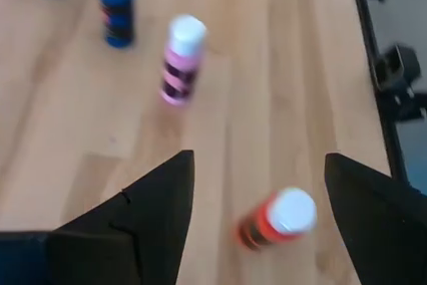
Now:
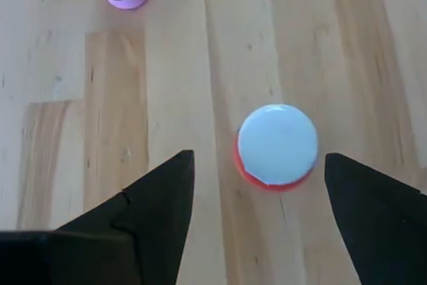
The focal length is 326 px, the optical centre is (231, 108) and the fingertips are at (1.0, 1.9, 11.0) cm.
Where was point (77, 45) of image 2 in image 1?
[133, 120]
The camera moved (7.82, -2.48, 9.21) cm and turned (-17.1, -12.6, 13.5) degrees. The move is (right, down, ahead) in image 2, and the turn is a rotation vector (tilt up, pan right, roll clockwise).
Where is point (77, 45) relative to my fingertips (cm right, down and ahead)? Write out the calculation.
Same point in image 1: (133, 120)
Lens distortion: small
Without the rotation = (133, 120) rotated by (17.1, 12.6, -13.5) degrees = (200, 37)
Shift in x = 200 − 77 = 123 px
Pixels from centre = 200 − 231 = -31 px
Depth = (focal length × move right − pixels from centre × move ahead) / shift = (326 × 7.82 − (-31) × 9.21) / 123 = (2549.32 − (-285.51)) / 123 = 2834.83 / 123 = 23.0 cm
Right of the camera = (x − centre x) × depth / focal length = (77 − 231) × 23.0 / 326 = -10.9 cm
Down from the camera = (y − centre y) × depth / focal length = (45 − 108) × 23.0 / 326 = -4.4 cm
Offset = (right, down, depth) − fingertips = (-10.9, -4.4, 23.0) − (1.0, 1.9, 11.0) = (-11.9, -6.3, 12.0) cm
Would closing now pinch that exact spot? no
